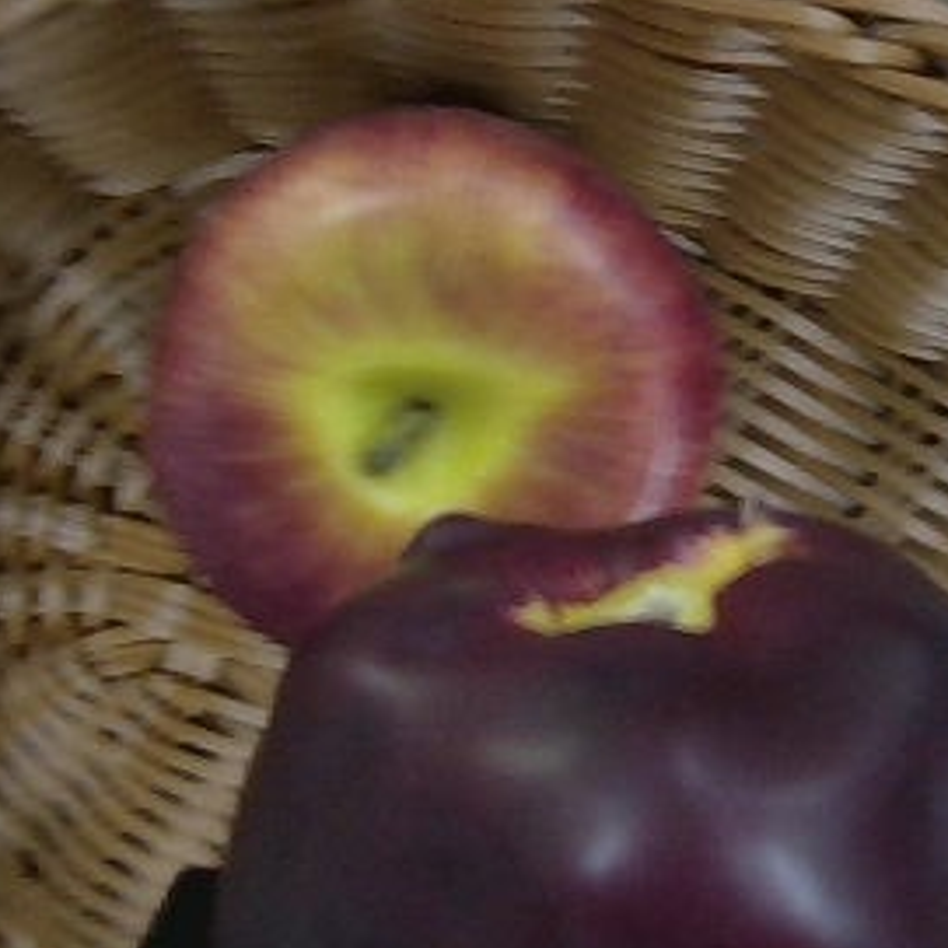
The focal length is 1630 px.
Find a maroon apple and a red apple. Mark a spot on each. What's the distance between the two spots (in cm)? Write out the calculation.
Maroon apple: pixel (704, 893), depth ≈ 13.2 cm
Red apple: pixel (428, 369), depth ≈ 19.5 cm
Difference across the image ≈ 4.9 cm
Depth difference = 19.5 − 13.2 = 6.3 cm
Distance = √(difference across the image² + depth difference²) = √(4.9² + 6.3²) = 8.0 cm
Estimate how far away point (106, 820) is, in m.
0.270
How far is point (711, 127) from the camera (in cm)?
23.3
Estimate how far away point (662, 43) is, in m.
0.215
